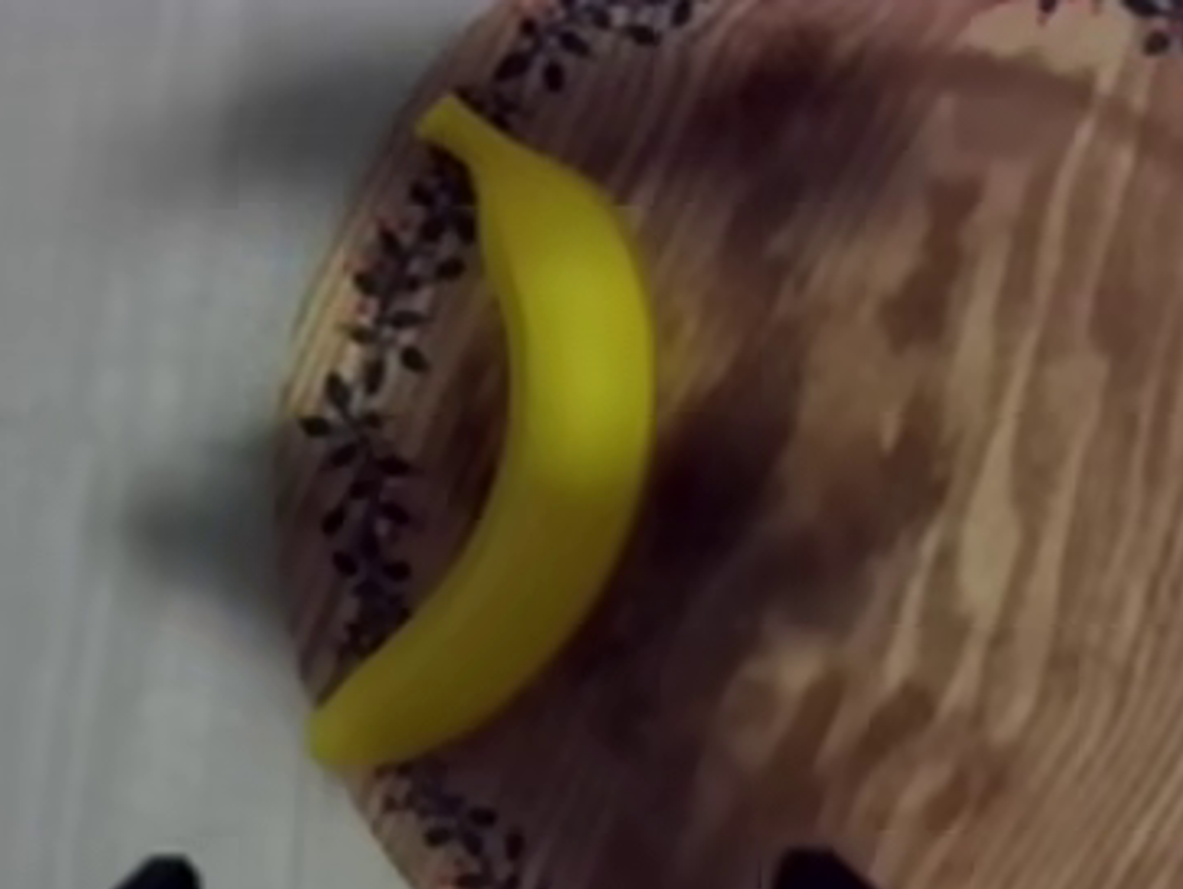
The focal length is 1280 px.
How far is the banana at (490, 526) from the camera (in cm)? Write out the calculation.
True span ≈ 12.7 cm
Edge pixels: (453, 737), (556, 165)
Span in pixels = sqrt((556 - 453)^2 + (737 - 165)^2) = 581 px
Depth = focal length * true span / span in pixels = 1280 * 12.7 / 581 = 28.0 cm
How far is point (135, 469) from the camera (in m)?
0.319
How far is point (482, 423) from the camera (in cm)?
29.4
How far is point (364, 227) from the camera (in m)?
0.288
